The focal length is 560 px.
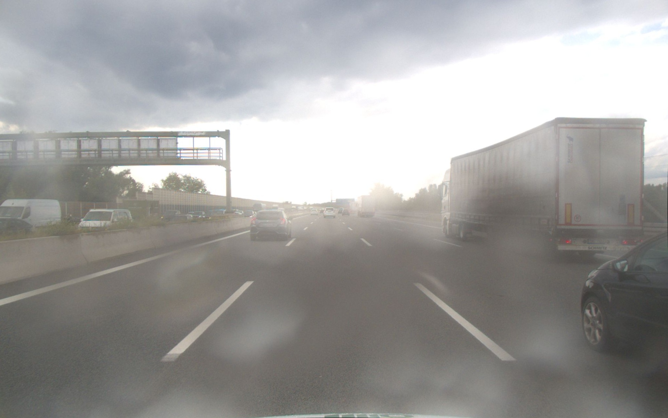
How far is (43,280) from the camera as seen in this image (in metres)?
11.8

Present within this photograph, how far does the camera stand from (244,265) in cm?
1495

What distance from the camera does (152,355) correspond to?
5941mm

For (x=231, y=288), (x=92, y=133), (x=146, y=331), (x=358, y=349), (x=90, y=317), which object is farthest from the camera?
(x=92, y=133)

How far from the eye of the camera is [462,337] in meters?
6.76

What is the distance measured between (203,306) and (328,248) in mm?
12614

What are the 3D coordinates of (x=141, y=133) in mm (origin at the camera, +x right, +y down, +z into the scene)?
(-18000, -6241, 51158)

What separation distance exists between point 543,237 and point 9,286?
14.2 meters

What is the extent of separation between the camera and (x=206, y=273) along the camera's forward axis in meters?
13.3

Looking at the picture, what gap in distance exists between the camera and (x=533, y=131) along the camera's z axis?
50.6ft

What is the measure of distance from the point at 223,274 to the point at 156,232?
9.50 metres

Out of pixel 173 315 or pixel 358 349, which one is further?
pixel 173 315

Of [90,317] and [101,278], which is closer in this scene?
[90,317]

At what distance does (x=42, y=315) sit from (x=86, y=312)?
2.06ft

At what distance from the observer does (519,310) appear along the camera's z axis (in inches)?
334

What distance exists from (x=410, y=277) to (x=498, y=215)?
33.1ft

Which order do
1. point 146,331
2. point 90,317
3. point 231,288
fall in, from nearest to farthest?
point 146,331
point 90,317
point 231,288

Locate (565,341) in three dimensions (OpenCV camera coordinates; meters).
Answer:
(2.62, 1.50, 6.52)

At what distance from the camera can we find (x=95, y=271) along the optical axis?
44.1 ft

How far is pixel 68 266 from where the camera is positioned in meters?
13.8

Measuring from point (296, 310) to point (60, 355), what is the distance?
3453 millimetres

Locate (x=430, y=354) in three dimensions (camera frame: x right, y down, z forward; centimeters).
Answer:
(96, 149, 591)

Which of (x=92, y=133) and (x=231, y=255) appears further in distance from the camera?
(x=92, y=133)
